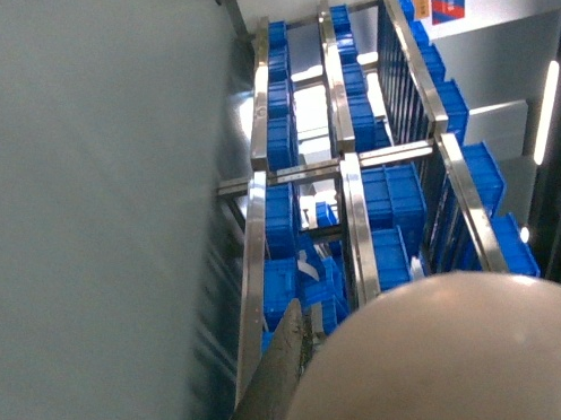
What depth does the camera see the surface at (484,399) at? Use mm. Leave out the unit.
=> 72
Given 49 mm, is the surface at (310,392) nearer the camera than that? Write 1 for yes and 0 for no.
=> 0
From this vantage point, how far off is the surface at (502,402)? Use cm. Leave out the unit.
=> 7.0
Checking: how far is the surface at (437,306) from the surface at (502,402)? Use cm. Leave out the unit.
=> 2.1
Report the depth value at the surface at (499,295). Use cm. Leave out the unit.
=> 8.5
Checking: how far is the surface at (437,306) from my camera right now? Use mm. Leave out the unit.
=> 87
